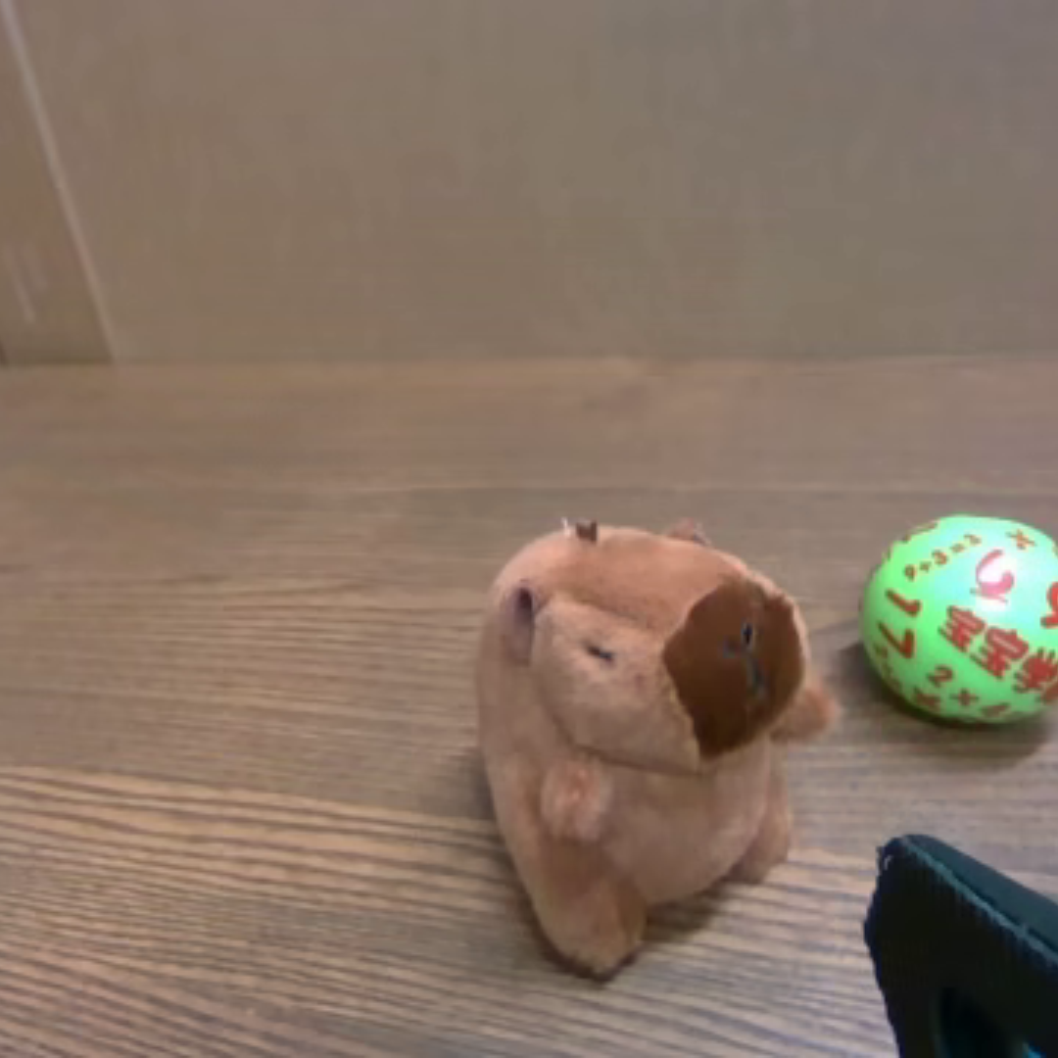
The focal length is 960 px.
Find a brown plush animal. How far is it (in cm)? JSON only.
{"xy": [650, 692], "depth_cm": 21.0}
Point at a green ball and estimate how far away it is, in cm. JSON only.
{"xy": [977, 601], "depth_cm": 27.8}
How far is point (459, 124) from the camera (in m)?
0.544
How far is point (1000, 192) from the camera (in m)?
0.497
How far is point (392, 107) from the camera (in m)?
0.547
